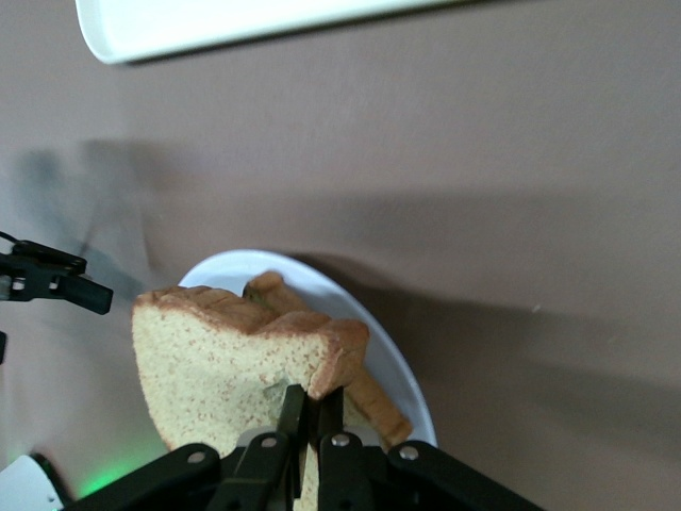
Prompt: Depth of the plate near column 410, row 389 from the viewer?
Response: approx. 19.7 centimeters

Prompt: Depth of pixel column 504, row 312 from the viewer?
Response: approx. 20.4 centimeters

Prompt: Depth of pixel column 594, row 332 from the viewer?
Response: approx. 18.6 centimeters

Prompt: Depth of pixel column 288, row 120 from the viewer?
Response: approx. 24.3 centimeters

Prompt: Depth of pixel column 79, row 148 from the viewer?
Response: approx. 36.2 centimeters

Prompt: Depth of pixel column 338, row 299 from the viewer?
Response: approx. 21.1 centimeters

